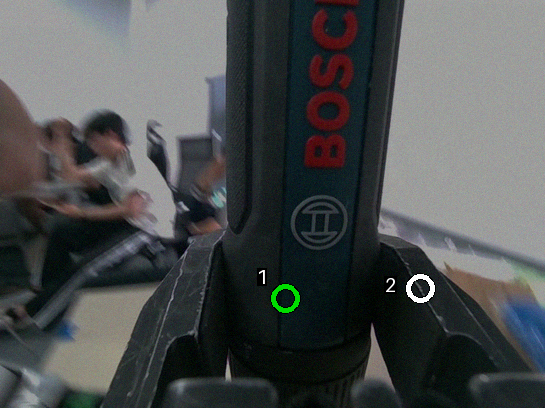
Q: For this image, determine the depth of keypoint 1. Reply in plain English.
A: The distance from the camera to keypoint 1 comes out to 7.1 centimetres.
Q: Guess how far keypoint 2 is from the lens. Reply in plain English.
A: The range from the camera to keypoint 2 is 6.3 centimetres.
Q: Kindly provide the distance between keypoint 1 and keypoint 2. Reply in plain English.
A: The actual distance between keypoint 1 and keypoint 2 is close to 2.7 centimetres.
